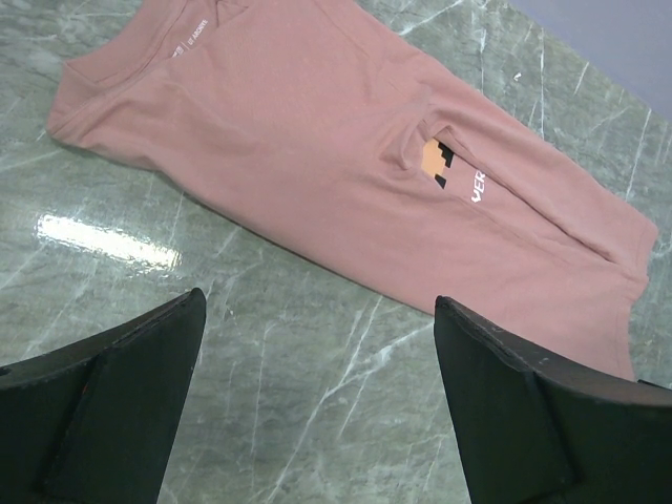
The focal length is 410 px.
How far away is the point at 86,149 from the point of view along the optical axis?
28.1 centimetres

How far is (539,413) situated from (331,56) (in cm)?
36.2

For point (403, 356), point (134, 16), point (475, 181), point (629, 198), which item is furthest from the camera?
point (629, 198)

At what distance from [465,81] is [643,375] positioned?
1.463 feet

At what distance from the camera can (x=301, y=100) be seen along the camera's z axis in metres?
0.35

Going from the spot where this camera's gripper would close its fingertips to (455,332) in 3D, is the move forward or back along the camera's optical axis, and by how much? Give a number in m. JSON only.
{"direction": "back", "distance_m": 0.027}

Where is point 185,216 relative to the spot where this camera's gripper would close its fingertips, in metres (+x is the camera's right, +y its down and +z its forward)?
(-0.105, -0.046, 0.157)

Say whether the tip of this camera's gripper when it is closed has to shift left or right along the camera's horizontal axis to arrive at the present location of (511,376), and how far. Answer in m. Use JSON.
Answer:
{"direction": "right", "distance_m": 0.042}

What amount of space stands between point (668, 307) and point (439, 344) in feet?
2.04

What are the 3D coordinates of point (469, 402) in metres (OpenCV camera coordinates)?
(0.036, 0.040, 0.109)

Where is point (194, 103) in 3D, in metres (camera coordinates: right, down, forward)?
(-0.108, -0.117, 0.315)

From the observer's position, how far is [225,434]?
30.3 centimetres

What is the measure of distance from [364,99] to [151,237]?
0.724 feet

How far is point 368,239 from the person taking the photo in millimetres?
363

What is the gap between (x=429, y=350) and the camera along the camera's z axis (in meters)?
0.39

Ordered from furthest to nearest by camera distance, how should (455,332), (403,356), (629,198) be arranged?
(629,198) > (403,356) > (455,332)

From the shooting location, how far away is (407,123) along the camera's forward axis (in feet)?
1.30

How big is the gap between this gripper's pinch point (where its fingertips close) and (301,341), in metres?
0.20

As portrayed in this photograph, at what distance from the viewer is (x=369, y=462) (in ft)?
1.15

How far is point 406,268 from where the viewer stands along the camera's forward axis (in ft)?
1.25

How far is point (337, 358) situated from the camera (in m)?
0.35

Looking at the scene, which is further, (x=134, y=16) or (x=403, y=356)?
(x=403, y=356)

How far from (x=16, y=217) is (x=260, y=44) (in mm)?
222

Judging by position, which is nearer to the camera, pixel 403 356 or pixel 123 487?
pixel 123 487

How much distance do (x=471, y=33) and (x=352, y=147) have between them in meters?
0.23

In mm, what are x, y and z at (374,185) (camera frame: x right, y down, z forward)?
(36, -62, 368)

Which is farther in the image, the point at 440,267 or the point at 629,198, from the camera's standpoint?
the point at 629,198
